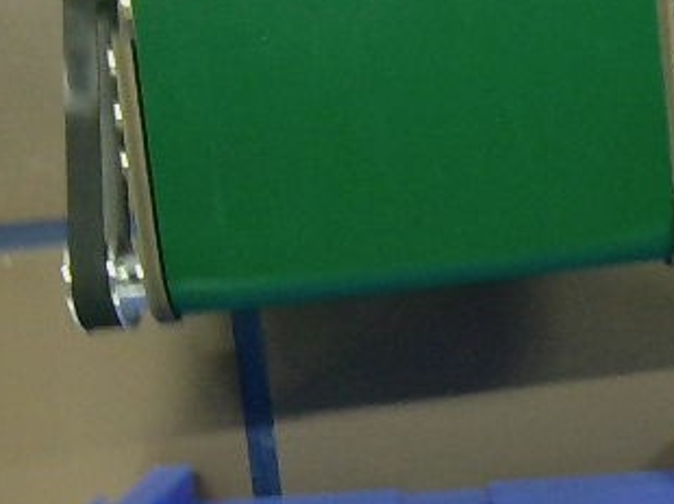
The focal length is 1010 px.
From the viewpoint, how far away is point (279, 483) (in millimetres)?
368

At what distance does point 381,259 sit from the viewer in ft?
0.968

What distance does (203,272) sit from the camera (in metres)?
0.299

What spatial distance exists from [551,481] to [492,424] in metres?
0.029

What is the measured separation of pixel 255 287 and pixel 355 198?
39 mm

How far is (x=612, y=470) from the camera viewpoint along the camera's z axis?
14.09 inches

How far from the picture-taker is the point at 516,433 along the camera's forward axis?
0.361 m

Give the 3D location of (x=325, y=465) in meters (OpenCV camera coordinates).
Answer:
(-0.004, 0.077, 0.367)

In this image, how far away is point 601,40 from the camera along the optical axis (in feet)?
0.941

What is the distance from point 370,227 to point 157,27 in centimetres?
8.1

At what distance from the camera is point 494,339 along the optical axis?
361mm

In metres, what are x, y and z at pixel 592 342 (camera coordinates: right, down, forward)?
(0.092, 0.033, 0.358)

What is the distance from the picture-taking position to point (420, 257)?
0.294 metres

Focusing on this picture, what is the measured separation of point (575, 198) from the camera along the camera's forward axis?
289 mm

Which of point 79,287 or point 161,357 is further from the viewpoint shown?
point 161,357

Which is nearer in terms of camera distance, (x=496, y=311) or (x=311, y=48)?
(x=311, y=48)

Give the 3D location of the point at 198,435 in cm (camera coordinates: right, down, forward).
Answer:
(-4.9, 6.6, 37.0)

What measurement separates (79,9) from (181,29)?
0.042 meters

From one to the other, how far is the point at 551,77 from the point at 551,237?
47 millimetres

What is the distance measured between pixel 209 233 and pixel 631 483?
0.552ft

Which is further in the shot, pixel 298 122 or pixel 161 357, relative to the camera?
pixel 161 357
